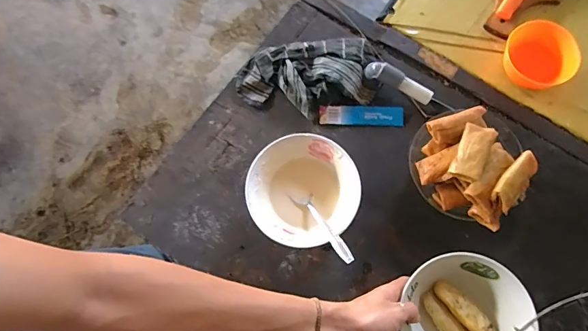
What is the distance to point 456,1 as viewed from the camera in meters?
0.74

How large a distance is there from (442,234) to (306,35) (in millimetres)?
410

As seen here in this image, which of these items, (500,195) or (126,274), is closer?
(126,274)

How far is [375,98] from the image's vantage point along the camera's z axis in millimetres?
660

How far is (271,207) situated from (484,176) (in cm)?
29.6

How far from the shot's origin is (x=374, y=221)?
0.61 metres

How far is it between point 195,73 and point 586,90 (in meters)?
1.33

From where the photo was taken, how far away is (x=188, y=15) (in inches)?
69.02

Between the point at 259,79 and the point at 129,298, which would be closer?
the point at 129,298

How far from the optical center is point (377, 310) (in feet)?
1.44

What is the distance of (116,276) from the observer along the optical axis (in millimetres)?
327

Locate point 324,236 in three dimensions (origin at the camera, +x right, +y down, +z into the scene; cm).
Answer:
(4.3, 9.7, 53.8)

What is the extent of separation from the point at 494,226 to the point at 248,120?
0.40 m

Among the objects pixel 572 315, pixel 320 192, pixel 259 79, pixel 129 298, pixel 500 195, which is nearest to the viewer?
pixel 129 298

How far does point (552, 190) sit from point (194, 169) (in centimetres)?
55.7

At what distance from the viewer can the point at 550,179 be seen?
1.981ft

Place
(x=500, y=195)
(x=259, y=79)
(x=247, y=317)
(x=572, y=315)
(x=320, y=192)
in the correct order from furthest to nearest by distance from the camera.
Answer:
(x=259, y=79) → (x=320, y=192) → (x=500, y=195) → (x=572, y=315) → (x=247, y=317)

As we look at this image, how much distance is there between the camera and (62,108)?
166.0 centimetres

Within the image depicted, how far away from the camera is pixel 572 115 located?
2.196ft

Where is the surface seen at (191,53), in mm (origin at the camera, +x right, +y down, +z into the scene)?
(-422, -465, 1686)

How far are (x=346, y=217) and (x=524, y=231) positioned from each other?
274 mm

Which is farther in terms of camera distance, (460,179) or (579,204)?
(579,204)

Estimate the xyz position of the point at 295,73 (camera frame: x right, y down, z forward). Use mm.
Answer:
(3, -145, 634)
